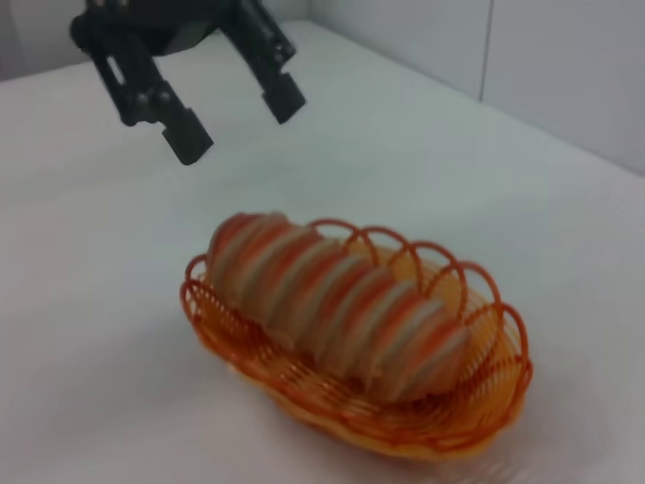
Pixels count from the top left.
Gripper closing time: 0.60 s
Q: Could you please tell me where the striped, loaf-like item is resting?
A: It is resting in an oval orange basket.
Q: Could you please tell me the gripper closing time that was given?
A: The gripper closing time given is 0.60 s.
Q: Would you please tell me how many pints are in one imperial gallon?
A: Eight pints
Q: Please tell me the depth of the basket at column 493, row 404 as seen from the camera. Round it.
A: 0.28 meters
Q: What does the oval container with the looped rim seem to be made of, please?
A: It seems to be made of woven plastic or wicker-like strands.
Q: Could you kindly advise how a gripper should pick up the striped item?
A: It would be best to grip it gently across its narrower width and lift straight up, in case it is soft.
